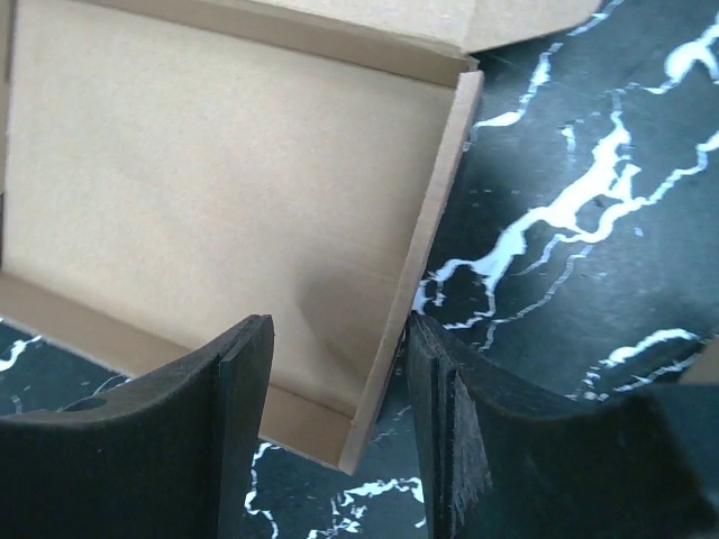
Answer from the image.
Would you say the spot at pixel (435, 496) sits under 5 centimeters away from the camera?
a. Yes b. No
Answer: b
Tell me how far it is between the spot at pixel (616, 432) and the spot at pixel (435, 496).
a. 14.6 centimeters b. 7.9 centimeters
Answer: b
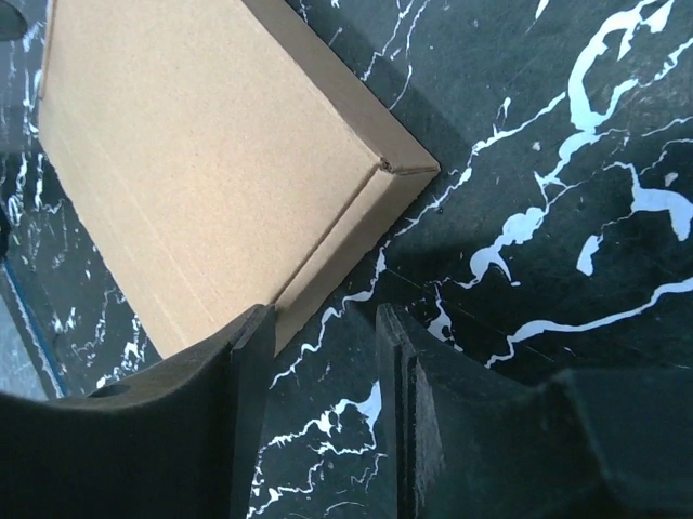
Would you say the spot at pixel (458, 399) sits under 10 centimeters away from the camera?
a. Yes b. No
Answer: a
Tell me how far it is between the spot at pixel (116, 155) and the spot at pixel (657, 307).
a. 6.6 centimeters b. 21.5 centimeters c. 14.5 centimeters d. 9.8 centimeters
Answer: b
